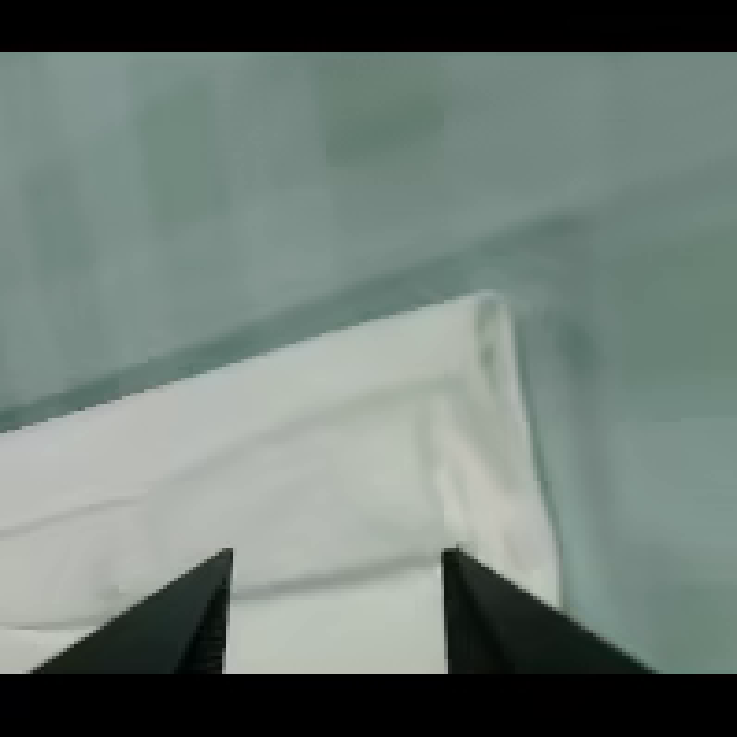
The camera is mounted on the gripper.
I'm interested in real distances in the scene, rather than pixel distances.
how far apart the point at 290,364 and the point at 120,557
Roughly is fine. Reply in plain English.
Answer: Straight-line distance, the point at 290,364 to the point at 120,557: 15 centimeters.
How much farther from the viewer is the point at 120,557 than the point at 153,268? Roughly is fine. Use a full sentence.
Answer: Depth-wise, the point at 120,557 exceeds the point at 153,268 by 6 centimeters.
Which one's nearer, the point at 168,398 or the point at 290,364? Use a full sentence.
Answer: Of the point at 168,398 and the point at 290,364, the lower depth value goes to the point at 290,364.
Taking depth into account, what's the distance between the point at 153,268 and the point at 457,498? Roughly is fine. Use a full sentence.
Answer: The point at 153,268 and the point at 457,498 are 14 centimeters apart.
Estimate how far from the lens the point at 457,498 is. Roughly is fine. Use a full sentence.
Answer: The camera is separated from the point at 457,498 by 24 centimeters.
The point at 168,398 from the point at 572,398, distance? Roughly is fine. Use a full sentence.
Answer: Taking depth into account, the point at 168,398 and the point at 572,398 are 16 centimeters apart.
